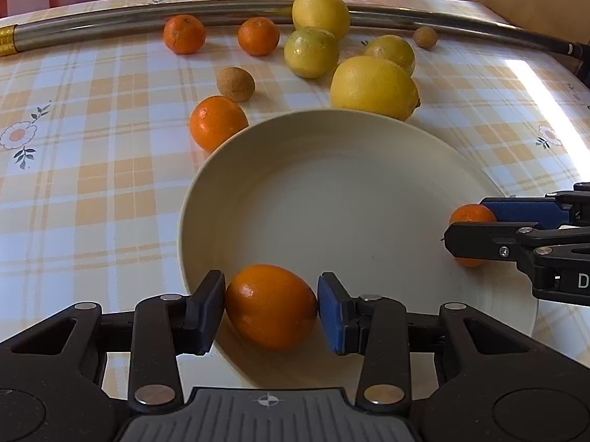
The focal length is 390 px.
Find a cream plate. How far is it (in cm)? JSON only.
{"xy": [349, 194], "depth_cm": 23.1}
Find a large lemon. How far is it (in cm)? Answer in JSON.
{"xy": [364, 83], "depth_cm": 25.2}
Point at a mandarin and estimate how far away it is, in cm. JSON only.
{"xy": [269, 304], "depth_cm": 13.2}
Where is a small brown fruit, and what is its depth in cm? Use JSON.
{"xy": [234, 81], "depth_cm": 27.6}
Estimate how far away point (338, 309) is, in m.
0.108
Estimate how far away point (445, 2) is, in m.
0.561
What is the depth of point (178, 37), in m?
0.312
